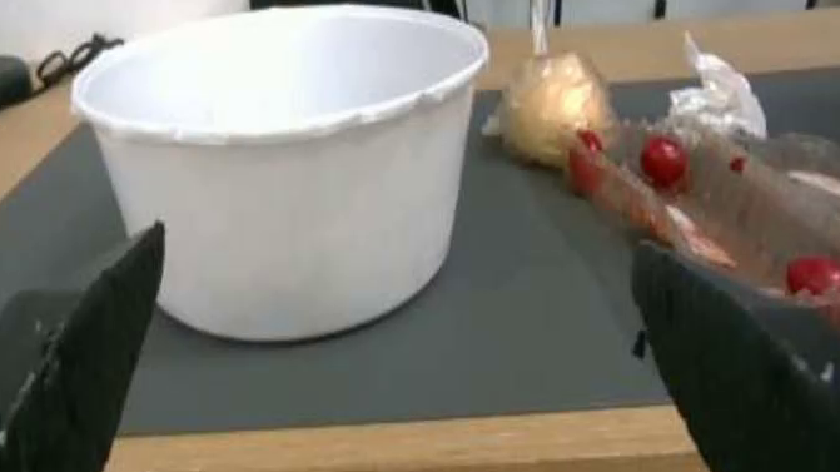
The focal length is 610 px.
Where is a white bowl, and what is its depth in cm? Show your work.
Pixel: (331, 214)
Edges: (116, 197), (463, 148)
Apparent size = √((463 - 116)² + (197 - 148)²) = 350 px
Real size ≈ 17.9 cm
Distance = focal length · real size / apparent size = 610 · 17.9 / 350 = 31.2 cm
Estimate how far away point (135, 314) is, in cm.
11.5
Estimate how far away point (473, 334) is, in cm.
32.7
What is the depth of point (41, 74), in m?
0.749
